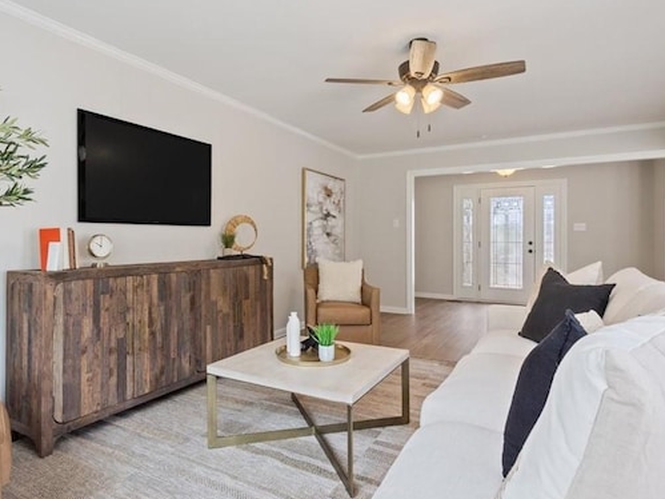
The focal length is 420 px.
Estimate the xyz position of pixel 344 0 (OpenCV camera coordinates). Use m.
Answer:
(0.06, -1.35, 2.27)

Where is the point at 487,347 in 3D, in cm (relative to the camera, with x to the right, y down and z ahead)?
(88, 56, 255)

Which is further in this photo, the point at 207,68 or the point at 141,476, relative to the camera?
the point at 207,68

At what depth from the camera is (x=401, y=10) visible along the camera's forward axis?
7.84 feet

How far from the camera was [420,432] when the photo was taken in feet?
5.13

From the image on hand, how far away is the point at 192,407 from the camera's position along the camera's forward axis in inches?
106

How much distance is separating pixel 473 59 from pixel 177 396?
3163 millimetres

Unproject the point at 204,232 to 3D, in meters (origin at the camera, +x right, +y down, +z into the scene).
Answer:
(-1.12, -0.15, 3.59)

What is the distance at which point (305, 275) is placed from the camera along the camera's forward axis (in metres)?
4.37

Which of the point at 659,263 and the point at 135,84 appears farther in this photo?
the point at 659,263

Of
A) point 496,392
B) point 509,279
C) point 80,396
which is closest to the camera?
point 496,392

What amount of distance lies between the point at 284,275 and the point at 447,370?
201 centimetres

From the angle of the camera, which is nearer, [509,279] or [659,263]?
[659,263]

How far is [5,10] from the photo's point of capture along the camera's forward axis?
218 cm

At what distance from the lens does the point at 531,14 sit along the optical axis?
2500 mm

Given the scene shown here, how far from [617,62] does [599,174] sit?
13.0ft

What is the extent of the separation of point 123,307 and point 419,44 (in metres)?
2.39

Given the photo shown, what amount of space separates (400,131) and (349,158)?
1296mm

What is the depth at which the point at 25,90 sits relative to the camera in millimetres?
2283

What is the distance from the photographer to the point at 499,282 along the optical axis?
7533mm

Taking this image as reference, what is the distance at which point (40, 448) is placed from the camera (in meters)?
2.02

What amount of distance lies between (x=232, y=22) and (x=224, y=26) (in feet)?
0.24

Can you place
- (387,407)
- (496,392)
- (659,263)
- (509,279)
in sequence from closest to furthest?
(496,392) < (387,407) < (659,263) < (509,279)
